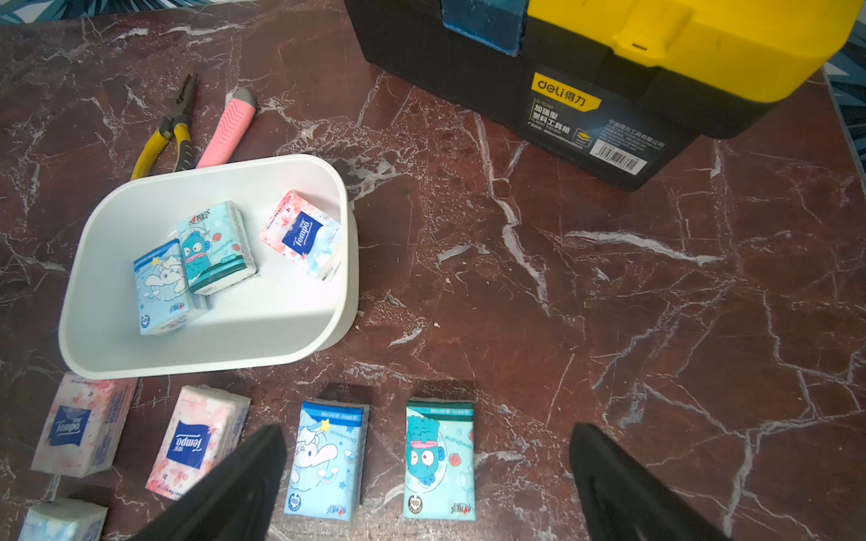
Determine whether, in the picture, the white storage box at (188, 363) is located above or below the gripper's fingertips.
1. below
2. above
2
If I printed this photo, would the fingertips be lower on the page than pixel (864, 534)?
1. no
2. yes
1
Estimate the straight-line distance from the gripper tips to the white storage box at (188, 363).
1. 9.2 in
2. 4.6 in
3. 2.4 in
1
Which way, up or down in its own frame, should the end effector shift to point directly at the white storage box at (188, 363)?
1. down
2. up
1
